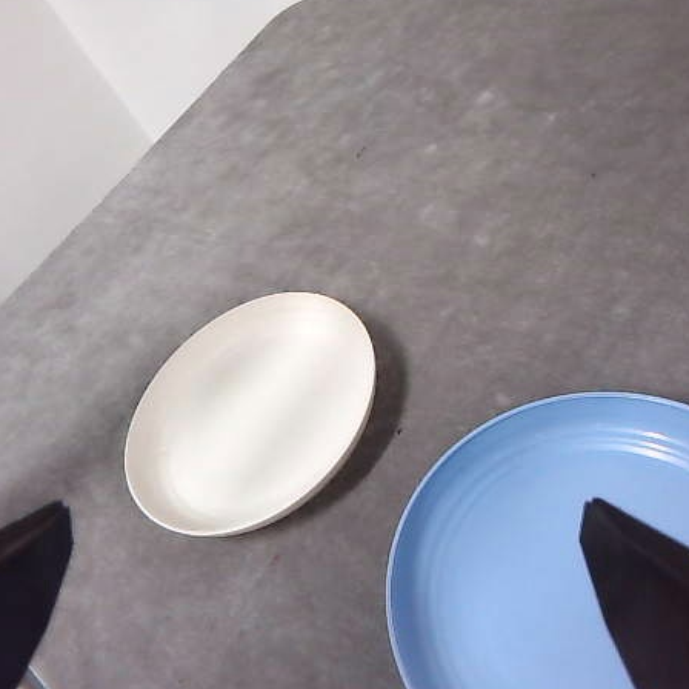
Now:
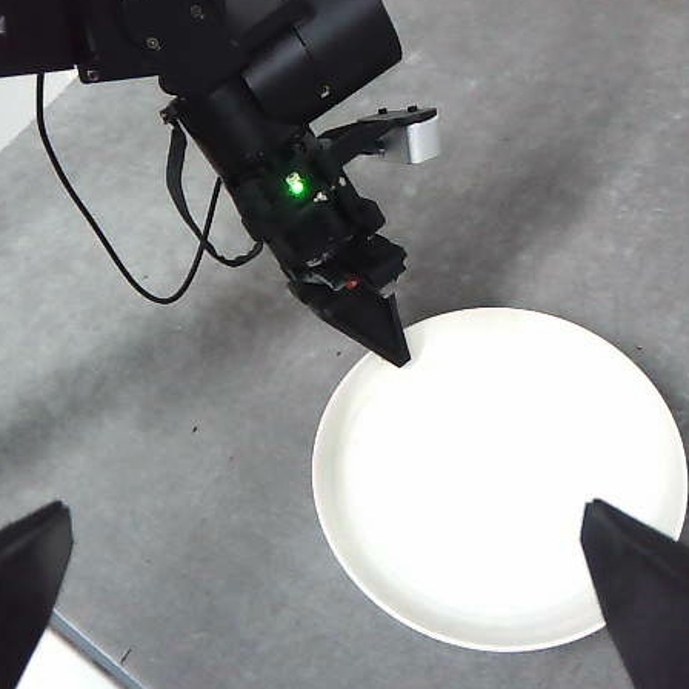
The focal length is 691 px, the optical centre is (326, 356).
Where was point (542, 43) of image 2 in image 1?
[631, 66]
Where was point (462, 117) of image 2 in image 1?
[539, 155]
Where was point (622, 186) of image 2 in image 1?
out of view
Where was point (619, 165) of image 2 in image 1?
out of view
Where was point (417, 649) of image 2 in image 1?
out of view
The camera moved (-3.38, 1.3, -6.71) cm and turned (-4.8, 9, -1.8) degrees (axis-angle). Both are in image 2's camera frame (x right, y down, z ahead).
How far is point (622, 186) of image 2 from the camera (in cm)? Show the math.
Match in image 1: out of view, so can't triangulate
Depth: about 51.2 cm
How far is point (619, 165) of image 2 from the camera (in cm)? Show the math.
Match in image 1: out of view, so can't triangulate
Depth: about 52.4 cm
